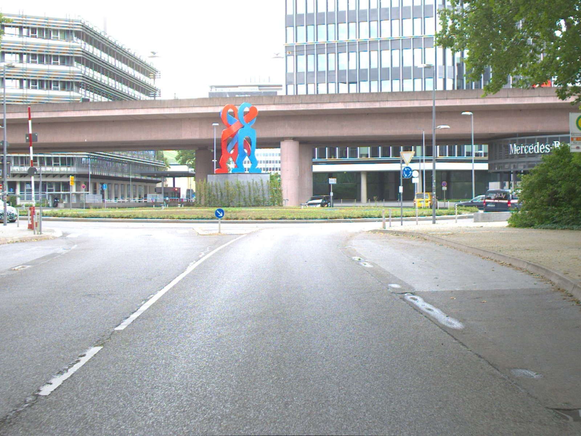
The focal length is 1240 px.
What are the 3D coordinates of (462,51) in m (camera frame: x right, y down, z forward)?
(7.18, -6.92, 51.98)

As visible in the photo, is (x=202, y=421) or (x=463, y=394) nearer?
(x=202, y=421)

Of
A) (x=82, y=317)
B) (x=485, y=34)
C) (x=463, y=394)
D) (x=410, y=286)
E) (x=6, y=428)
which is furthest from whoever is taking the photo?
(x=485, y=34)

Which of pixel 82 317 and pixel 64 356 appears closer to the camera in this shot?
pixel 64 356

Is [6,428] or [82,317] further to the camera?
[82,317]

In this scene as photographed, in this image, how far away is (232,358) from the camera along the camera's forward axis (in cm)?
1179

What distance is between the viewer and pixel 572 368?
11.5 m

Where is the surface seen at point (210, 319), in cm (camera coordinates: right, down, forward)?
(-101, 127, 1561)

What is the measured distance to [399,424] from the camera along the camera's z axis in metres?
8.56

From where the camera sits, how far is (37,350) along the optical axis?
40.9ft

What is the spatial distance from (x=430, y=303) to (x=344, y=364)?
25.4 feet

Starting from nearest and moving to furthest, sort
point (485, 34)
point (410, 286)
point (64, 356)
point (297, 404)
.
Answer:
point (297, 404)
point (64, 356)
point (410, 286)
point (485, 34)

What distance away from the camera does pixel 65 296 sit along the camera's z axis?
19669 millimetres

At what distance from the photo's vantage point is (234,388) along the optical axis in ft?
32.7

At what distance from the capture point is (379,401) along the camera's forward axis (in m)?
9.56

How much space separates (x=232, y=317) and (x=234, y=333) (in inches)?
76.1

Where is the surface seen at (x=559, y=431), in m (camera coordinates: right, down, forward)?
(1.84, 1.45, 8.54)

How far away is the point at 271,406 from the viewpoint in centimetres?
921

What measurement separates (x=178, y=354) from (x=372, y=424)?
3.92 m

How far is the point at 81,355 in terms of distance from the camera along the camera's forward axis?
39.0 feet

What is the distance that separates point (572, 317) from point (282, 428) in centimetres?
885

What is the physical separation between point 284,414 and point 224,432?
2.77ft

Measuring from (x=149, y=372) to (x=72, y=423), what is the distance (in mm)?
2467
